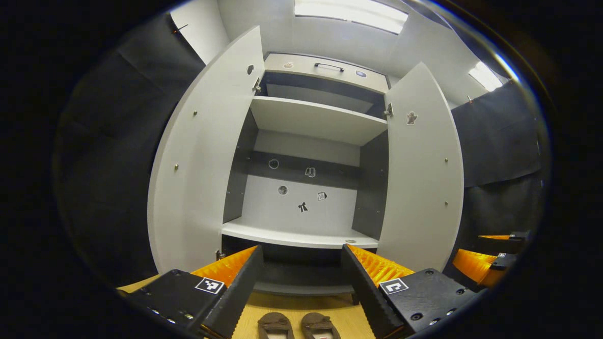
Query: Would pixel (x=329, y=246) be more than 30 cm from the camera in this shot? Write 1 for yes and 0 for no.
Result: 1
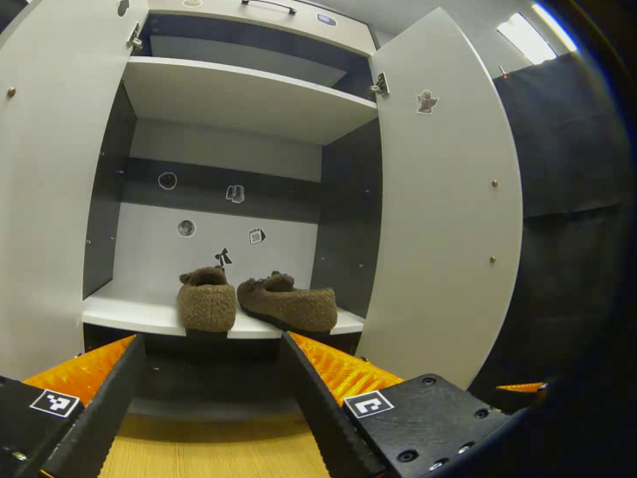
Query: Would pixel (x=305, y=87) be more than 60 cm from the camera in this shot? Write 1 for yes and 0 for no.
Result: 0
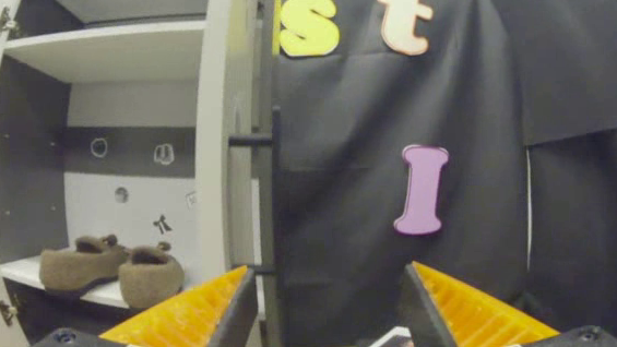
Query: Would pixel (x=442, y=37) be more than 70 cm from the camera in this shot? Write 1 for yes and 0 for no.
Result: 1
